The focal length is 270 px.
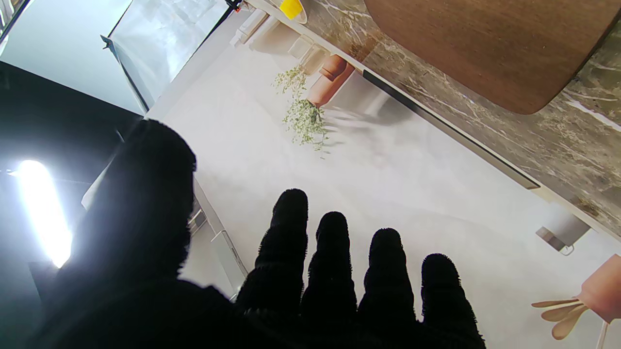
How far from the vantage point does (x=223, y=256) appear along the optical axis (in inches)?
31.82

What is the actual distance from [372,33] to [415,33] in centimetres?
14.3

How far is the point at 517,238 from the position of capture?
0.524 m

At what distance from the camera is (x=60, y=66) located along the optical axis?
243.1 centimetres

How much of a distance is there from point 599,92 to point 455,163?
408 millimetres

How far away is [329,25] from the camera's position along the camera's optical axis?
56.7 centimetres

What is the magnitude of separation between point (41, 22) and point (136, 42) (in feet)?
2.217

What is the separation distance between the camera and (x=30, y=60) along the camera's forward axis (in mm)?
2321

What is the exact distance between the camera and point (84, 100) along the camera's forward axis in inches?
104.72

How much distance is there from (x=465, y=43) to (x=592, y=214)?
0.367 metres

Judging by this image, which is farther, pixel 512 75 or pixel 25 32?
pixel 25 32

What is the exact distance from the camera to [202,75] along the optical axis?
1154mm

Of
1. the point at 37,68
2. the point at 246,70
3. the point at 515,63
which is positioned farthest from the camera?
the point at 37,68

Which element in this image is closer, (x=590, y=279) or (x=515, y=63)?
(x=515, y=63)

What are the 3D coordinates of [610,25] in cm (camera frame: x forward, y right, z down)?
(15.1, 17.5, -9.1)

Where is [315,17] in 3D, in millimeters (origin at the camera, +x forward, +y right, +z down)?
(562, 4, -344)

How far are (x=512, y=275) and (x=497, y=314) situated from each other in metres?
0.082

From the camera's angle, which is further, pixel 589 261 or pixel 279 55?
pixel 279 55

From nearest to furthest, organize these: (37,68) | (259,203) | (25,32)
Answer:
(259,203) < (25,32) < (37,68)

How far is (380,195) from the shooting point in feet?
2.201

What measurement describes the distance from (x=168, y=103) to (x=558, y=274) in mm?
1432

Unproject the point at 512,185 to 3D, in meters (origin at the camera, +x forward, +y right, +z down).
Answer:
(0.548, 0.413, 0.015)

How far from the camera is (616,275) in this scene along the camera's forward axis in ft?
1.467
